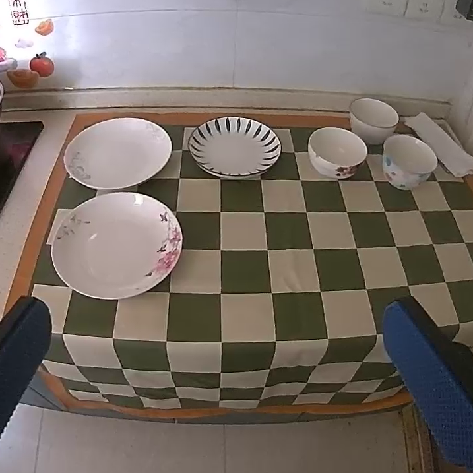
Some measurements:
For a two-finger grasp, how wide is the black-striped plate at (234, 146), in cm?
About 18.6 cm.
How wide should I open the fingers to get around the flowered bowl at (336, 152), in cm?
About 11.6 cm.
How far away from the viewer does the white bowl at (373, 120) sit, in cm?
About 86.2 cm.
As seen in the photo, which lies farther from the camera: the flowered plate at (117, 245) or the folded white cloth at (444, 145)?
The folded white cloth.
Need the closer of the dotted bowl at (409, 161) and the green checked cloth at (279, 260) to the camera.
The green checked cloth.
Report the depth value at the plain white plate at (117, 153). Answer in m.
About 0.792 m.
